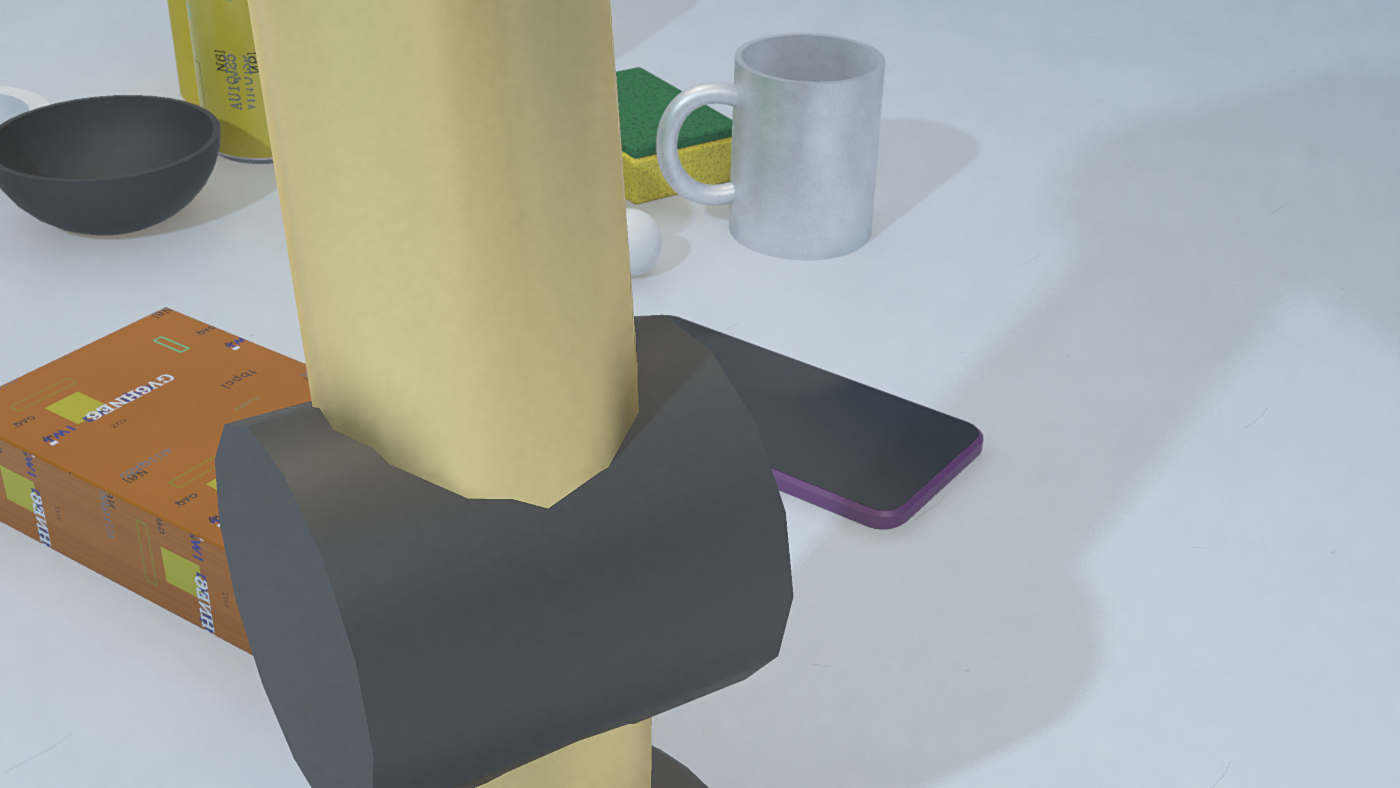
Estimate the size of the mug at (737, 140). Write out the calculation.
Actual size: about 10.1 cm
Edge pixels: (657, 134), (877, 152)
Size in pixels = sqrt((877 - 657)^2 + (152 - 134)^2) = 221 px
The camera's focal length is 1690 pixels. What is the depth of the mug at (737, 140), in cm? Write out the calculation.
Depth = focal length * actual size / size in pixels = 1690 * 10.1 / 221 = 77.2 cm
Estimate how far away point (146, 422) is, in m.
0.579
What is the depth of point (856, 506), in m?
0.603
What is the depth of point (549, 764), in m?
0.359
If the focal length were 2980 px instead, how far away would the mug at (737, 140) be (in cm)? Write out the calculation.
Depth = focal length * actual size / size in pixels = 2980 * 10.1 / 221 = 136.2 cm
